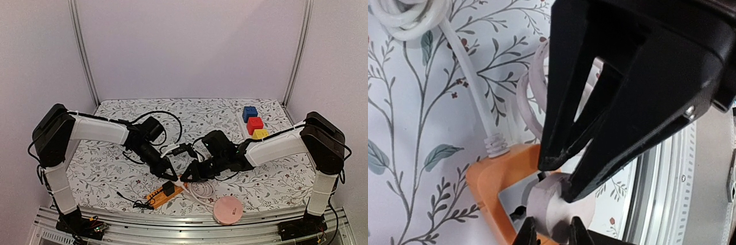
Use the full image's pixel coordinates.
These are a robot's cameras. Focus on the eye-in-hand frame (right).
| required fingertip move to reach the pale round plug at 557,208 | 0.1 cm to the right, 1.0 cm up, 0.1 cm forward |
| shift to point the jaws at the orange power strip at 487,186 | 3.3 cm to the left, 1.1 cm up |
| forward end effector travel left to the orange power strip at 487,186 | 1.3 cm |
